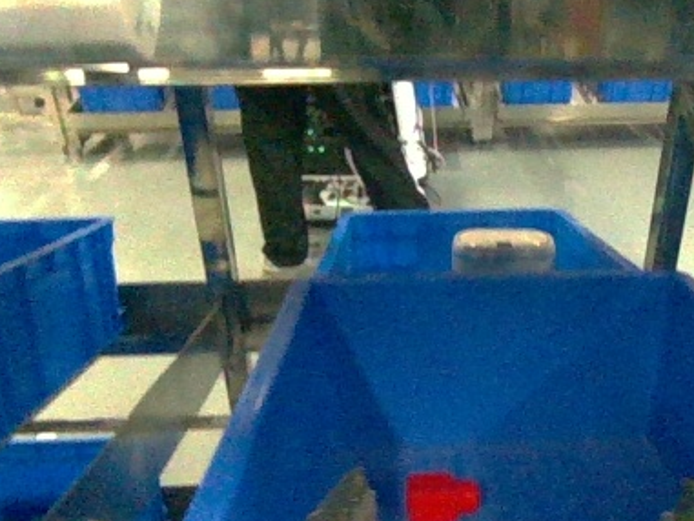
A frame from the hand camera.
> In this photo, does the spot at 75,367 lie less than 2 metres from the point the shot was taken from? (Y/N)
Y
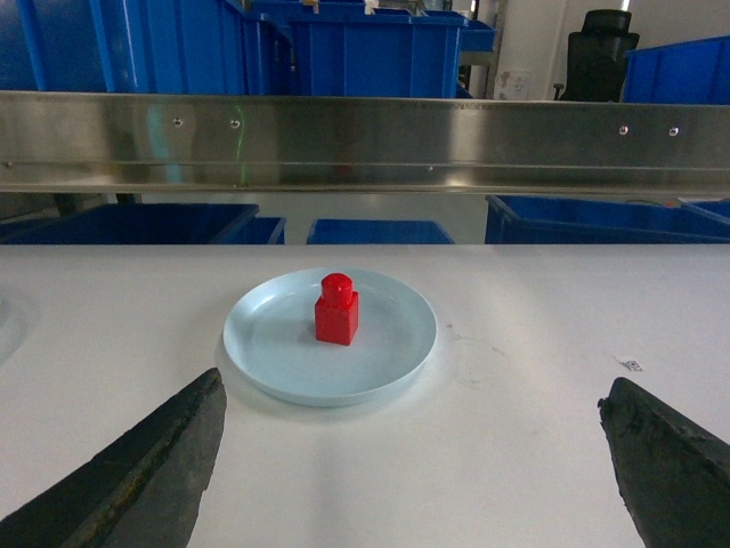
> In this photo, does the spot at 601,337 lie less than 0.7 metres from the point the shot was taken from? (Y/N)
Y
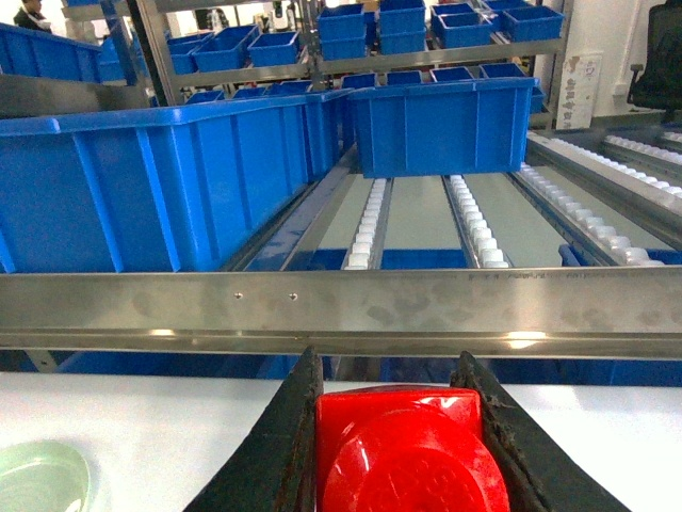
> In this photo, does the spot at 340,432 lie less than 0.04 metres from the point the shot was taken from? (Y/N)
N
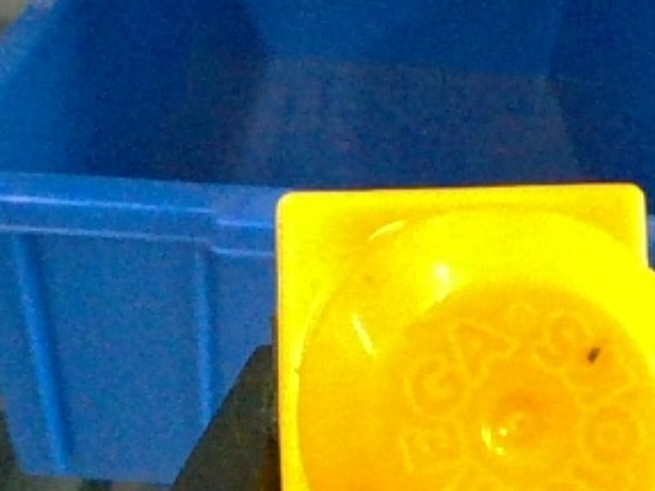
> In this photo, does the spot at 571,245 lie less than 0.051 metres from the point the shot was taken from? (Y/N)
N
